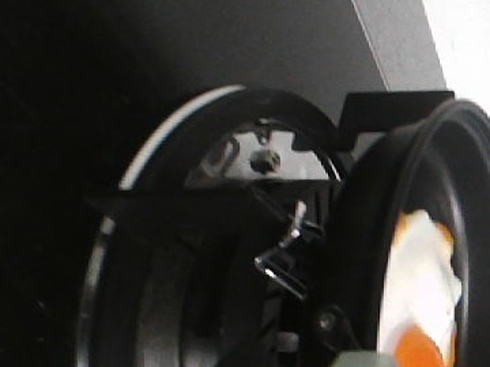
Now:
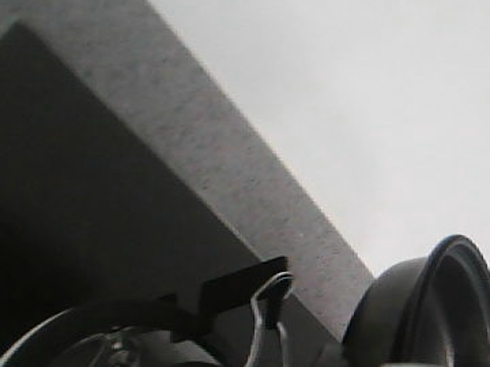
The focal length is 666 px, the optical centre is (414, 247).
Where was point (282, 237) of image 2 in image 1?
[398, 57]
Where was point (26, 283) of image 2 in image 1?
[184, 46]
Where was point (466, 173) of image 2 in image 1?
out of view
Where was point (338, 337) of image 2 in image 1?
hidden
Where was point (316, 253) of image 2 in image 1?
[420, 83]
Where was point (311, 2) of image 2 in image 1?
out of view
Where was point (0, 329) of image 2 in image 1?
[157, 93]
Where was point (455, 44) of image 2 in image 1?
out of view
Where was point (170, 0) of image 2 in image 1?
out of view
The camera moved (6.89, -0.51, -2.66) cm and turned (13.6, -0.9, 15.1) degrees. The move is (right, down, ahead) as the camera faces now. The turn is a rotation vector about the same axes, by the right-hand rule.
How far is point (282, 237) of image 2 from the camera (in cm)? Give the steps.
Same point in image 1: (398, 57)
Lens distortion: small
With the camera's turn undone = (398, 57) rotated by (-13.6, 0.9, -15.1) degrees = (382, 227)
Parallax in x = 382 - 282 = 100 px
Pixels from centre = 382 - 414 = -32 px
Depth = (focal length * move right - pixels from centre * move ahead) / parallax = (666 * 6.89 - (-32) * (-2.66)) / 100 = (4588.74 - 85.12) / 100 = 4503.62 / 100 = 45.0 cm
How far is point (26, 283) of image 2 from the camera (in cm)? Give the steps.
Same point in image 1: (184, 46)
Lens distortion: small
With the camera's turn undone = (184, 46) rotated by (-13.6, 0.9, -15.1) degrees = (180, 271)
Parallax in x = 180 - 26 = 154 px
Pixels from centre = 180 - 414 = -234 px
Depth = (focal length * move right - pixels from centre * move ahead) / parallax = (666 * 6.89 - (-234) * (-2.66)) / 154 = (4588.74 - 622.44) / 154 = 3966.3 / 154 = 25.8 cm
